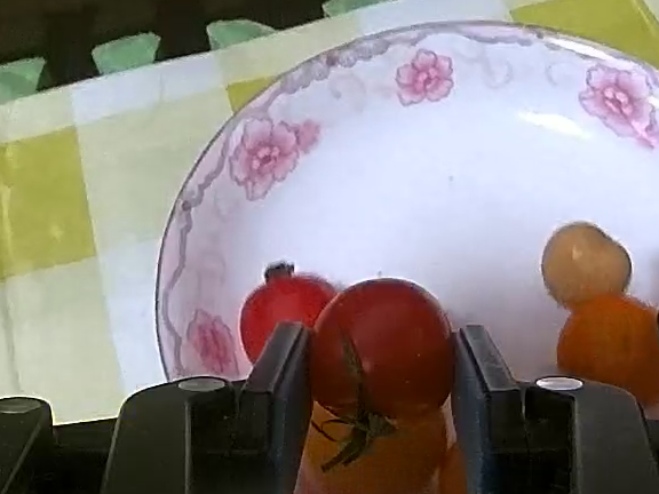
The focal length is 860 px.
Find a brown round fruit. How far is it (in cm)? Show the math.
Location: (579, 267)
Endpoints: (541, 273), (625, 250)
Apparent size = √((625 − 541)² + (273 − 250)²) = 87 px
True size ≈ 2.5 cm
Depth = focal length × true size ÷ apparent size = 860 × 2.5 ÷ 87 = 24.7 cm
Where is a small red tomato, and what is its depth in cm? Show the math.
Location: (287, 297)
Endpoints: (248, 357), (305, 275)
Apparent size = √((305 − 248)² + (357 − 275)²) = 100 px
True size ≈ 2.7 cm
Depth = focal length × true size ÷ apparent size = 860 × 2.7 ÷ 100 = 23.2 cm
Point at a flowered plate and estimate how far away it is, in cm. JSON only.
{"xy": [427, 153], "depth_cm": 28.1}
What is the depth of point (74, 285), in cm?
25.8
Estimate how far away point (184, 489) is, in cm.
8.0
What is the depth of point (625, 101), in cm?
27.6
